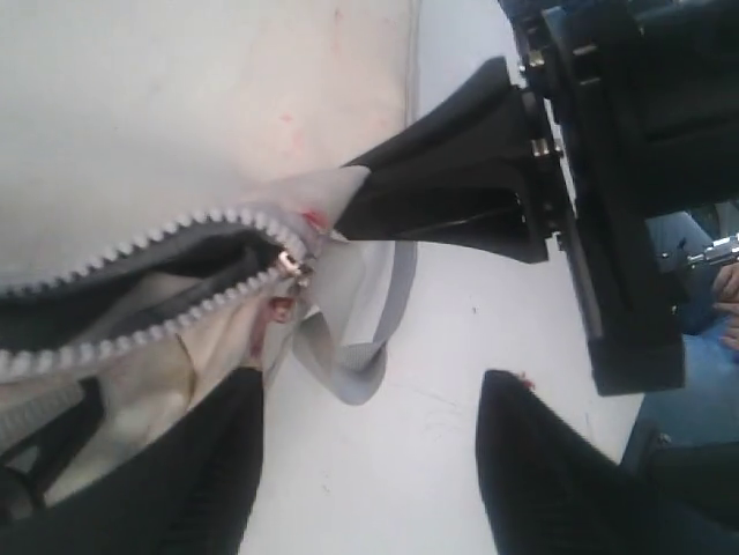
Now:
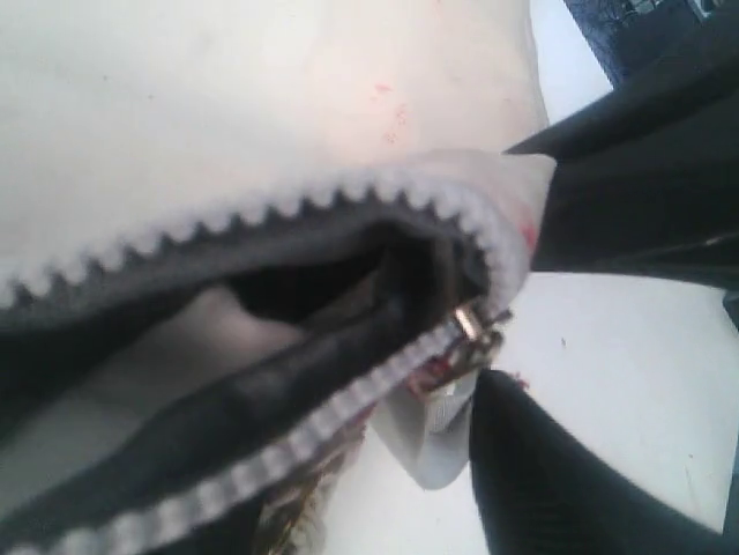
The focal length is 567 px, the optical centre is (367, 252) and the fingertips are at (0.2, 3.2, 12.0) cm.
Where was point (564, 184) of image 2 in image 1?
[376, 182]
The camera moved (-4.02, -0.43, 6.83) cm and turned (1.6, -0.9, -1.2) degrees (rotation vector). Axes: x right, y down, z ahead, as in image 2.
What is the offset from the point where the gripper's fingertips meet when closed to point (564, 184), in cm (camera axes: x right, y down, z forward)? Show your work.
Match in image 1: (376, 182)
Lens distortion: small
Without the rotation = (376, 182) rotated by (-1.6, 0.9, 1.2) degrees = (386, 198)
Disparity in x = 386 - 564 = -178 px
Pixels from centre = 386 - 367 = 19 px
Depth = (focal length * move right - pixels from centre * move ahead) / disparity = (567 * (-4.02) - 19 * 6.83) / (-178) = (-2279.34 - 129.77) / (-178) = -2409.11 / (-178) = 13.5 cm
Right of the camera = (x - centre x) * depth / focal length = (564 - 367) * 13.5 / 567 = 4.7 cm
Down from the camera = (y - centre y) * depth / focal length = (184 - 252) * 13.5 / 567 = -1.6 cm
Offset = (right, down, depth) - fingertips = (4.7, -1.6, 13.5) - (0.2, 3.2, 12.0) = (4.5, -4.8, 1.5) cm
Between the fingers? no
